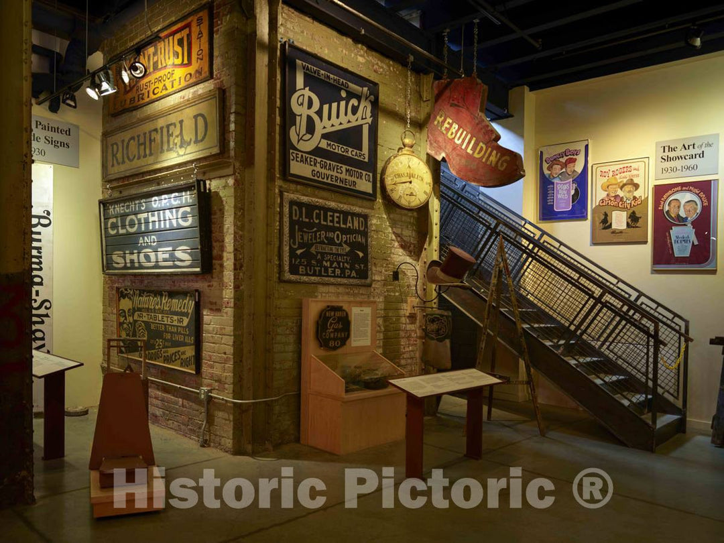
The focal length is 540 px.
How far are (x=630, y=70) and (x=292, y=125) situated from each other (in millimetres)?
5435

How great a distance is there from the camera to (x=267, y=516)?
3.76 meters

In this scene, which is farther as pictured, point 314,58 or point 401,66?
point 401,66

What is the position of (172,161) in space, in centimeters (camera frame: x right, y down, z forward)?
(-203, -118, 577)

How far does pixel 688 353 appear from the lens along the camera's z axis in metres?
7.30

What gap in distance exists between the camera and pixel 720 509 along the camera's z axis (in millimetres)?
4129

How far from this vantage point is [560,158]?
8.53 m

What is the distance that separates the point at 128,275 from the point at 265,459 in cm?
298

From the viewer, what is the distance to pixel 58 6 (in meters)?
6.47

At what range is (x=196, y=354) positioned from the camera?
547 centimetres

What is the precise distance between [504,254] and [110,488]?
4.70 m

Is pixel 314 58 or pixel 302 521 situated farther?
pixel 314 58

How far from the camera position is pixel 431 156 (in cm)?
705

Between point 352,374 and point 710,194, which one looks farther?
point 710,194

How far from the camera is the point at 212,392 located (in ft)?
17.5

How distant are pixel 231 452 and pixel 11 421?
6.28 feet

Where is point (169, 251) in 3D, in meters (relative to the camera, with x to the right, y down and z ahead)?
(-2.02, -0.21, 5.66)

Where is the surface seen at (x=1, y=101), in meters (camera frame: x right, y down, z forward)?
(-2.53, -1.19, 3.79)

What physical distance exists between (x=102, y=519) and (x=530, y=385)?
4538 mm

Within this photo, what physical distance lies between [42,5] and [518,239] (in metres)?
7.32

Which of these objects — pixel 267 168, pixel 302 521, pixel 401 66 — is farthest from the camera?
pixel 401 66

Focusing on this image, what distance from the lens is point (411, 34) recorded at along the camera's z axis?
7.08 meters

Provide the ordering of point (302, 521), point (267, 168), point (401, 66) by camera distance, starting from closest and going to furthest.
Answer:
point (302, 521)
point (267, 168)
point (401, 66)
